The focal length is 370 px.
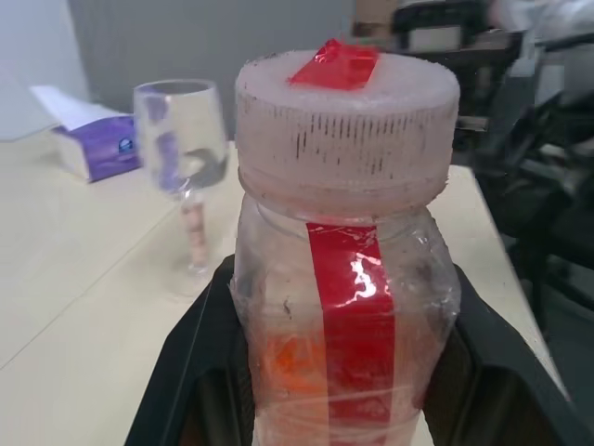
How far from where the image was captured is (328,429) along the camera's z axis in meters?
0.071

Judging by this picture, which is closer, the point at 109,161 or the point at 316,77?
the point at 316,77

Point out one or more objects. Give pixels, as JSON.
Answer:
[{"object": "cap", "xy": [345, 122]}, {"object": "wine glass", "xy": [184, 173]}]

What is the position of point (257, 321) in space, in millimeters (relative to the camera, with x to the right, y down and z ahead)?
(-7, 16, 64)

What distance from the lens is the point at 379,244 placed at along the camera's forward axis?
0.200 ft

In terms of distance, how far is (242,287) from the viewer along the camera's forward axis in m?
0.067

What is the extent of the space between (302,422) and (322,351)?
0.067ft

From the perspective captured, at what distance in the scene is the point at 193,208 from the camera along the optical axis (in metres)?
0.297

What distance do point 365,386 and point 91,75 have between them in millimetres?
895

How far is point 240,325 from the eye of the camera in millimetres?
66

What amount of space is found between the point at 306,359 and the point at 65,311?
305 mm

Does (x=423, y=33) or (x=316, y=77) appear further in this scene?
(x=423, y=33)

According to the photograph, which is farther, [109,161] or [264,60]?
[109,161]

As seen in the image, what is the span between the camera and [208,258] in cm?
36.2

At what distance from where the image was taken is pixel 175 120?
9.38 inches

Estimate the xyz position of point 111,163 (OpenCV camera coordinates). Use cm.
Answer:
(-26.0, -8.9, 50.9)

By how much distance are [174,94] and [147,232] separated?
20.5 cm

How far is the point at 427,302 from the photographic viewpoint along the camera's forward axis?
6.0cm
